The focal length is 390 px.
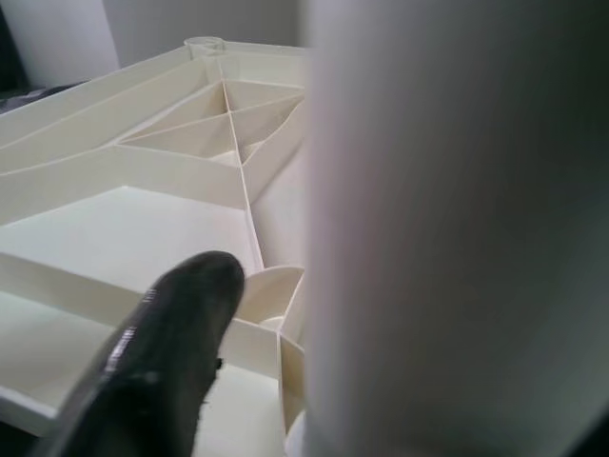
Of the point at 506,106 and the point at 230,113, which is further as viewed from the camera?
the point at 230,113

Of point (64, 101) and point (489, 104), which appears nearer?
point (489, 104)

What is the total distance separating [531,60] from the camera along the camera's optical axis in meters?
0.054

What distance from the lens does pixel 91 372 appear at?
2.41 inches

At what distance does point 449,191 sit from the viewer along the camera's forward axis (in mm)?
65

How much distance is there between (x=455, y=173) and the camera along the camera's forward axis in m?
0.064

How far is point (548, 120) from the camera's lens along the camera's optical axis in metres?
0.056

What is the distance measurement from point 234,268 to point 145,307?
0.030 meters

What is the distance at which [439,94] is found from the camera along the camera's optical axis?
0.208ft

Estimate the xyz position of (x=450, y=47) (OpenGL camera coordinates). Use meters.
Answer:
(0.023, 0.028, -0.061)

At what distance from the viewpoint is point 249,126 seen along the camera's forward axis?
0.344m

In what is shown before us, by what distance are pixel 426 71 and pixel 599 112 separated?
26 mm

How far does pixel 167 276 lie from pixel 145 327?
0.76 inches

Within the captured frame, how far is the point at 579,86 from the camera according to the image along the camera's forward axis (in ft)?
0.177

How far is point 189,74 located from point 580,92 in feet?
1.487

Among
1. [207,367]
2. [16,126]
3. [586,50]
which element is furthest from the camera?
[16,126]

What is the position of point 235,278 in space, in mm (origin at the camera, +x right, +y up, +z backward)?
(-16, -13, -94)

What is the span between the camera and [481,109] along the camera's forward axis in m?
0.059

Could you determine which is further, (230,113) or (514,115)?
(230,113)

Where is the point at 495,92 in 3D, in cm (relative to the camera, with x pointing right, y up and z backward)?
(2.9, 2.0, -5.7)

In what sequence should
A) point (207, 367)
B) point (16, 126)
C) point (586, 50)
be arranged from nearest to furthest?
point (586, 50) < point (207, 367) < point (16, 126)
